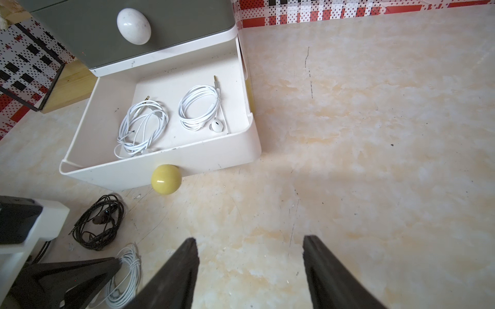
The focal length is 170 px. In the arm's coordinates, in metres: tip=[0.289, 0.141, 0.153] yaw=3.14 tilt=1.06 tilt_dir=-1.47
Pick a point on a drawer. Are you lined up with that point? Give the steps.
Drawer: pixel (214, 157)
Going straight down, the gripper lands at: (272, 263)
Gap right in the picture ≈ -0.044 m
Gap up in the picture ≈ 0.083 m
Picture right, in the arm's axes = (cos(yaw), sin(yaw)) = (cos(3.14), sin(3.14)) = (-1.000, 0.002)
Picture up, in the arm's axes = (-sin(yaw), cos(yaw)) = (-0.002, -1.000)
Move = gap right × picture right + gap up × picture up = -0.044 × (-1.000, 0.002) + 0.083 × (-0.002, -1.000) = (0.044, -0.083) m
Goal = tip + move = (0.289, 0.141) + (0.044, -0.083) = (0.333, 0.058) m
Length of the move = √(0.044² + (-0.083)²) = 0.094 m
Lined up (within 0.02 m)? 0.094 ≥ 0.02, so no
